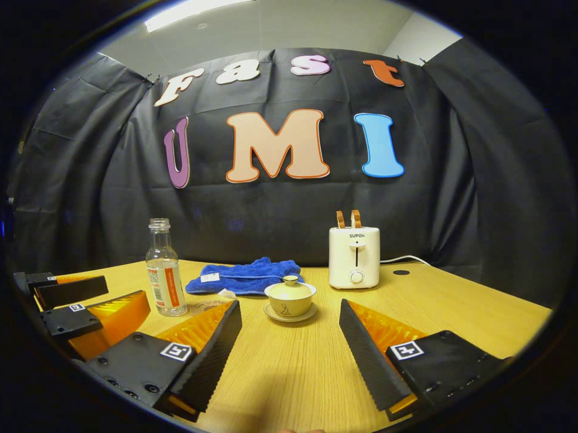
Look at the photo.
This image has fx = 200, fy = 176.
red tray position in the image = no red tray in this image
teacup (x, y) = column 290, row 298
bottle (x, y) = column 165, row 270
